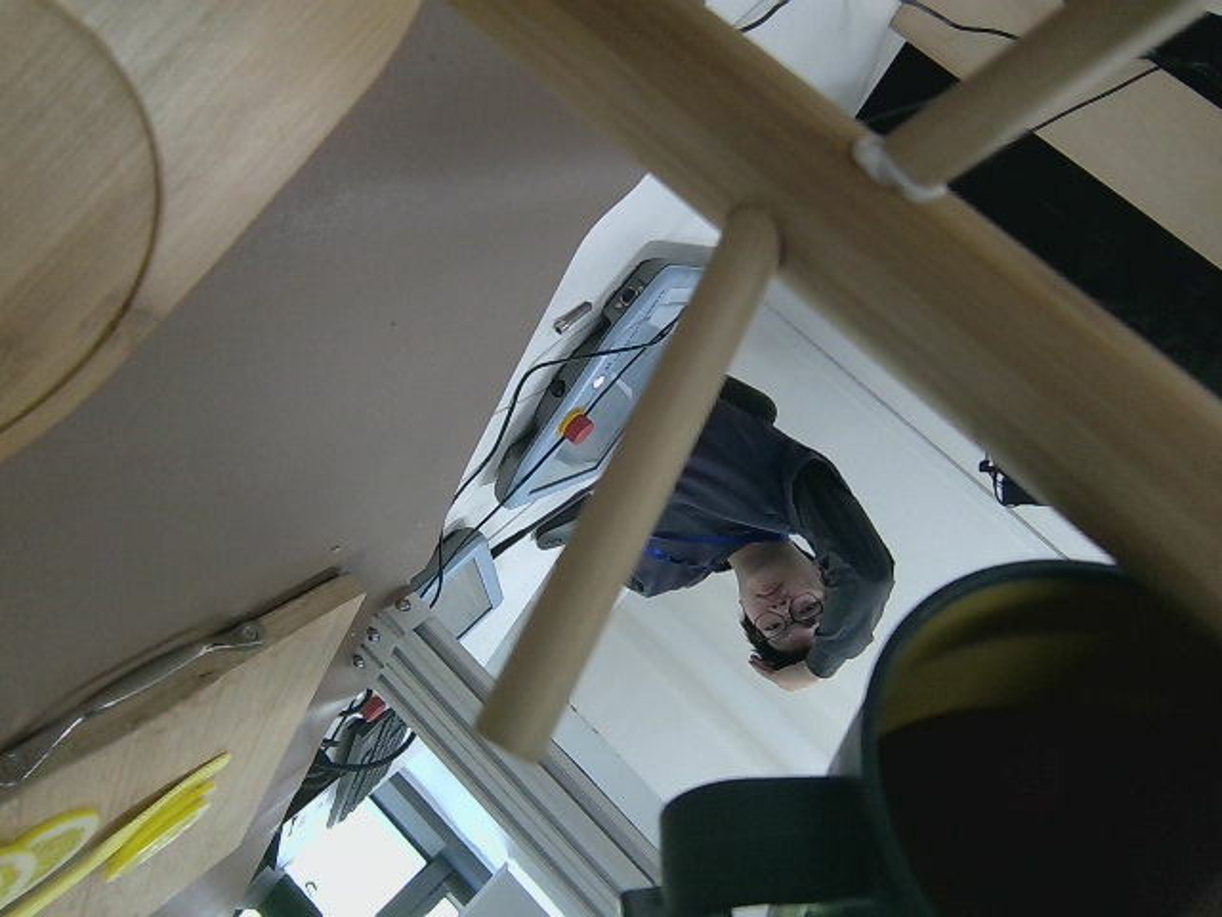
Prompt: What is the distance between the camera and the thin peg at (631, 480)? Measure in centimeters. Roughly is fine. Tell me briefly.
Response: The thin peg at (631, 480) lies at roughly 12 centimeters from the camera.

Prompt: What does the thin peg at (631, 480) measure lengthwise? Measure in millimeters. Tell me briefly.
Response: The overall length of the thin peg at (631, 480) works out to 79 millimeters.

